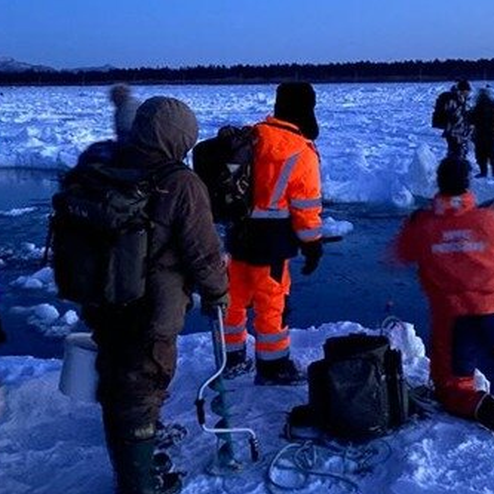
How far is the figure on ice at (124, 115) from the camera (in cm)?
510.2
